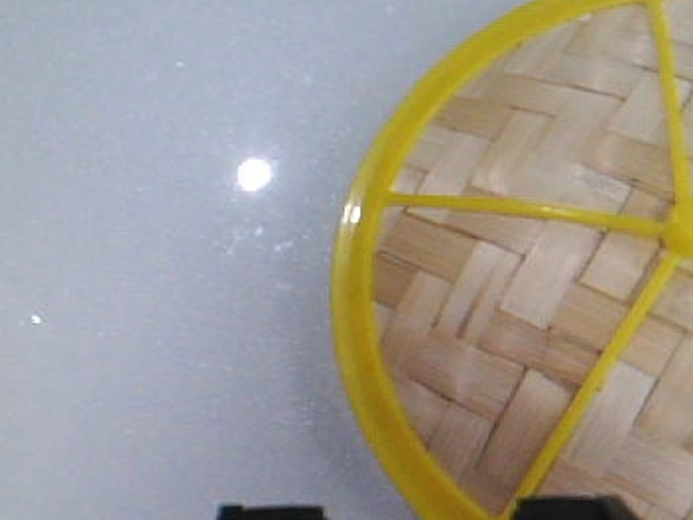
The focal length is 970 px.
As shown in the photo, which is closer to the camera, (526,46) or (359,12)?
(526,46)

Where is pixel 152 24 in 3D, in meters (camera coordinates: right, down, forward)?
(-0.075, -0.092, 0.392)

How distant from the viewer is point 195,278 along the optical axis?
0.35 meters

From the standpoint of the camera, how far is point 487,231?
0.982 ft

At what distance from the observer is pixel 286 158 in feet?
1.18

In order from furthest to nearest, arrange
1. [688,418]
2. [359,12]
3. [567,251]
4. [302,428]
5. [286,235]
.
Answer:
[359,12], [286,235], [302,428], [567,251], [688,418]

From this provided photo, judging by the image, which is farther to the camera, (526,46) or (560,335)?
(526,46)

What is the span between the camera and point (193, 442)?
0.33 metres

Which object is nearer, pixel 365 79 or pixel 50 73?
pixel 365 79

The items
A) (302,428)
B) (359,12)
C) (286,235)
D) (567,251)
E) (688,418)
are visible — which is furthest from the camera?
(359,12)

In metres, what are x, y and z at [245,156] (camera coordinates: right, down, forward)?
(-0.037, -0.038, 0.363)

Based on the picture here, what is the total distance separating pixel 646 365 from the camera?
0.888 feet

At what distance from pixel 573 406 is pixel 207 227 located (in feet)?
0.49

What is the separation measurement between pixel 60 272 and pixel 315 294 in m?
0.10

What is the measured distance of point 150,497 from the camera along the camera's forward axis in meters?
0.32

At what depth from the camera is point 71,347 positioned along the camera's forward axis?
1.137 feet

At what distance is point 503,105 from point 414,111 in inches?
1.22

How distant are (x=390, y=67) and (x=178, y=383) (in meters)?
0.14

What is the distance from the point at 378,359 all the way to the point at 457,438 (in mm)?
36

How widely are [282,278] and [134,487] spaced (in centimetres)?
8.6

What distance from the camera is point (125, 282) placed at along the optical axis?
1.156 feet

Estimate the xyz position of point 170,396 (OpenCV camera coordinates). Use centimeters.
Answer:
(-6.0, 4.7, 33.3)

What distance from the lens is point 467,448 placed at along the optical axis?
282mm
